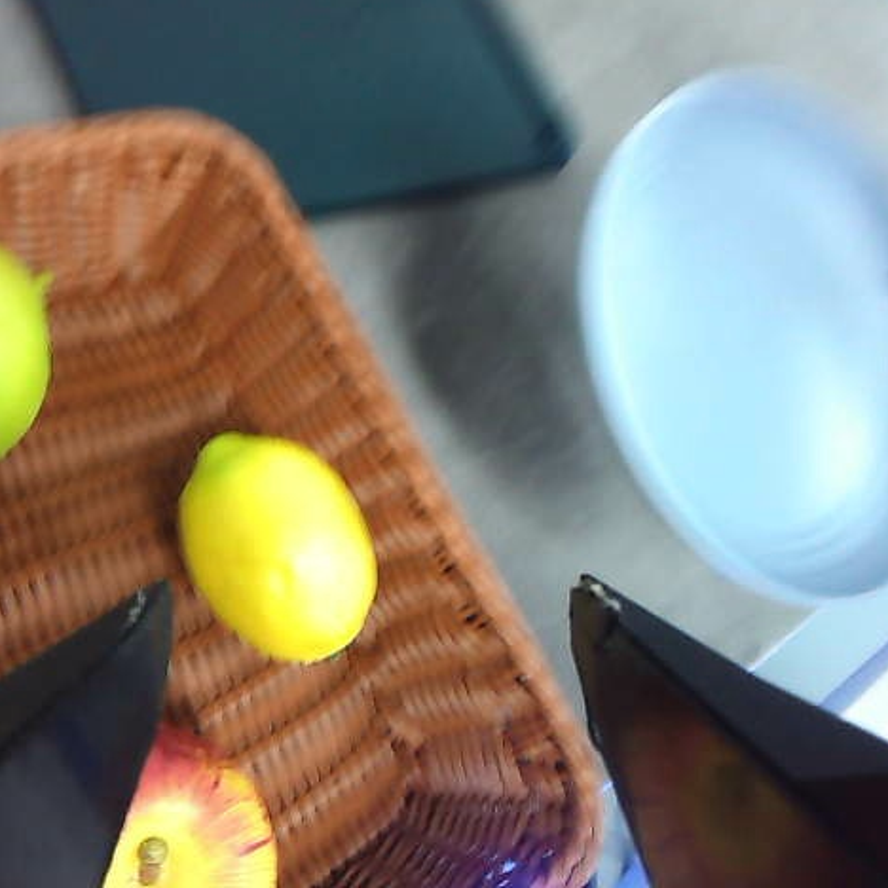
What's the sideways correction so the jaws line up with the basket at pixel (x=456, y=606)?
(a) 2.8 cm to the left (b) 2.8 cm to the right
(b)
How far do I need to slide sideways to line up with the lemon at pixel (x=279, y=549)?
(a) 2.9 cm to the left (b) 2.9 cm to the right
(a)
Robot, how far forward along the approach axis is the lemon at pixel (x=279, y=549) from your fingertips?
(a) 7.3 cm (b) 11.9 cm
(b)
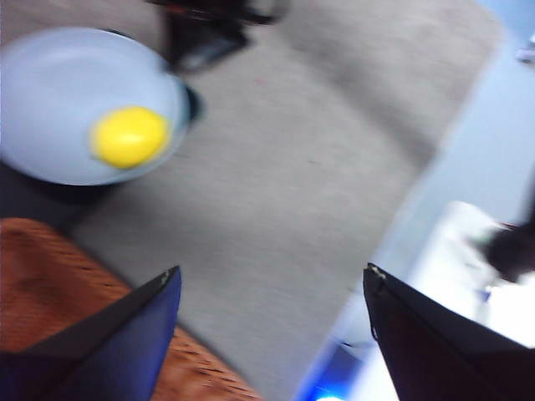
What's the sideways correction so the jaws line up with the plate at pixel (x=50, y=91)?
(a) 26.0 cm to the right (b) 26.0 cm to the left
(b)
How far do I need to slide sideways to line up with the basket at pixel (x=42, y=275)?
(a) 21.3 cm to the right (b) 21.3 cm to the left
(b)
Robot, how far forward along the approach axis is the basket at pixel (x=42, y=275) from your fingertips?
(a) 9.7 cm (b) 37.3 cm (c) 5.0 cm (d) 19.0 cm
(d)
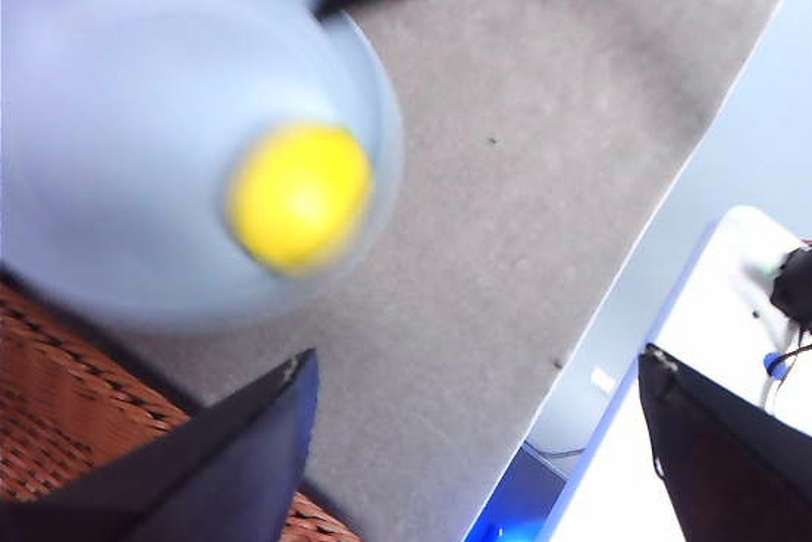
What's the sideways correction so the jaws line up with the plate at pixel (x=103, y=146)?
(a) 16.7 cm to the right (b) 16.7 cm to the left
(b)
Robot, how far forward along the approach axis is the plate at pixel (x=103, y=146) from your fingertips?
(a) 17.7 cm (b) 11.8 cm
(a)
